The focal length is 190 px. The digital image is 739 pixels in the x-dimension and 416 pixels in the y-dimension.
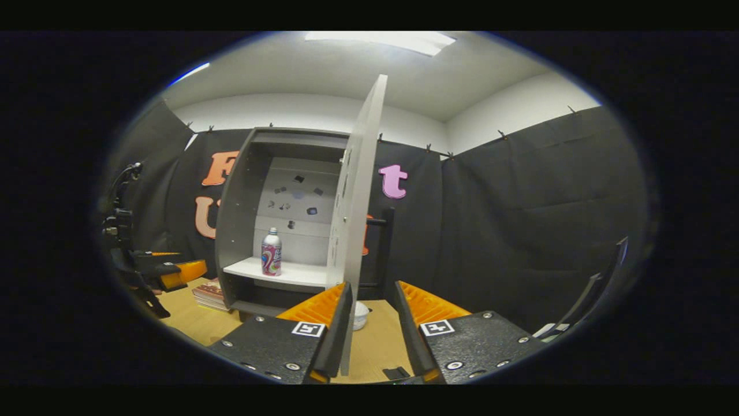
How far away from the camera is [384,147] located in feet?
4.061

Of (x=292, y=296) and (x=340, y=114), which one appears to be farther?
(x=340, y=114)

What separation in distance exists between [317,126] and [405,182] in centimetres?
103.5

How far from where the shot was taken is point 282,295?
0.748 metres

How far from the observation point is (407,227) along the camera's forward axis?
113.8 cm

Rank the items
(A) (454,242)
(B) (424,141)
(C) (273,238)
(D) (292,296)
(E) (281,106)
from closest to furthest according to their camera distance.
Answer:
1. (C) (273,238)
2. (D) (292,296)
3. (A) (454,242)
4. (E) (281,106)
5. (B) (424,141)

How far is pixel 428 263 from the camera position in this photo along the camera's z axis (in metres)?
1.117

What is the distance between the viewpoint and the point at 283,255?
77.7 cm

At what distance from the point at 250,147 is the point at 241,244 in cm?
45.0

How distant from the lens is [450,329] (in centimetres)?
5.6

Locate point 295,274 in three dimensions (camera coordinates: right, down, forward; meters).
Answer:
(-0.284, 0.268, 0.616)

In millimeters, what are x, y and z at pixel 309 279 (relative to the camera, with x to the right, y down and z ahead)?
(-218, 271, 589)

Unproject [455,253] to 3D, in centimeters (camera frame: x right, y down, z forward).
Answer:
(52.6, 28.6, 102.0)

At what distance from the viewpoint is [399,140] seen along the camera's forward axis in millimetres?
2036

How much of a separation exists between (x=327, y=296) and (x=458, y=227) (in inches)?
43.72

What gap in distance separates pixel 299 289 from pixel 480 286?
3.138 feet

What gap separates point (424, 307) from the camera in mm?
91

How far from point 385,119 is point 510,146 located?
5.594 feet

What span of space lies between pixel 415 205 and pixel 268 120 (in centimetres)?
158.2

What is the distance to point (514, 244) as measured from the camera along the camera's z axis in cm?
66.0

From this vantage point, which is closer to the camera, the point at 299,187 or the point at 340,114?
the point at 299,187

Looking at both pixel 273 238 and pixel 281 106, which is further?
pixel 281 106

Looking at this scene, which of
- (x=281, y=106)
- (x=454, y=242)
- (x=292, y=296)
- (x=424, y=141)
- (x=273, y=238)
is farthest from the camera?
(x=424, y=141)
